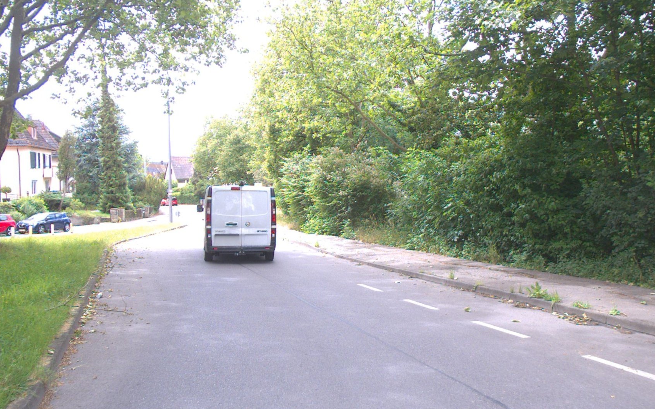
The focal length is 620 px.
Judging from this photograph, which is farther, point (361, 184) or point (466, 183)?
point (361, 184)

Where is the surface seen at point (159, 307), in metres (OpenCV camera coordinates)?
(-2.48, 1.44, 9.24)

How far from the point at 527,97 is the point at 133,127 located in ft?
233

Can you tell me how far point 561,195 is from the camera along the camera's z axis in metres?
13.7

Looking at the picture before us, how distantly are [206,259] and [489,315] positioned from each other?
999cm

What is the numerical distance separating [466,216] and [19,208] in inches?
1775

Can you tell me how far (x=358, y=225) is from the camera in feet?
82.7

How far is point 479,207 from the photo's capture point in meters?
16.2

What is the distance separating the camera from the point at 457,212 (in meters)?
16.6

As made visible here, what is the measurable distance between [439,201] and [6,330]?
42.3 ft

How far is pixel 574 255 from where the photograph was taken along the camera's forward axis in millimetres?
13629

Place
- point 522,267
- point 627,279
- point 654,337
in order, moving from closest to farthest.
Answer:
point 654,337 < point 627,279 < point 522,267

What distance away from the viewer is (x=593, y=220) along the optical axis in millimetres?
12360

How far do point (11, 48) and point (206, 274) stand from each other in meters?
9.11

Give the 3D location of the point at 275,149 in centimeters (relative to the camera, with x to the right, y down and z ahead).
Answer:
(-296, -302, 3577)

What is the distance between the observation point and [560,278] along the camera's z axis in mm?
11069

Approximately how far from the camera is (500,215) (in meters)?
14.7

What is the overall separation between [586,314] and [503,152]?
615 centimetres

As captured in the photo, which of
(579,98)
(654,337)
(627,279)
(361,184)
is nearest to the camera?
(654,337)

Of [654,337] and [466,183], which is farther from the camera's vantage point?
[466,183]

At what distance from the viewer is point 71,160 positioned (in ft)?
212

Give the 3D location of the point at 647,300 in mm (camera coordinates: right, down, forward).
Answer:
(4411, 1266, 8550)

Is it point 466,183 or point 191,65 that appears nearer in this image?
point 466,183
